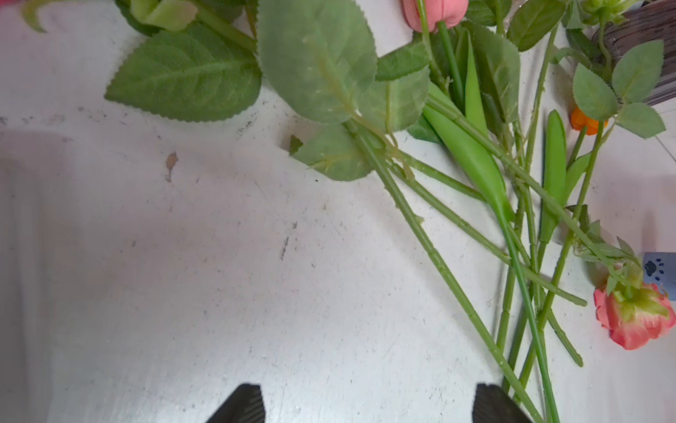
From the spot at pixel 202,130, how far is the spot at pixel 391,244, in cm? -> about 11.1 centimeters
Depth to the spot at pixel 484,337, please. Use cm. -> about 19.5 centimeters
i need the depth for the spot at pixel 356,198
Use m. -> about 0.184 meters
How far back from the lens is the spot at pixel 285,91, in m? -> about 0.122 meters
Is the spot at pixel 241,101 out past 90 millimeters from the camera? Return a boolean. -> true
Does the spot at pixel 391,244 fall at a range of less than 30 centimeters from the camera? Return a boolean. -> true
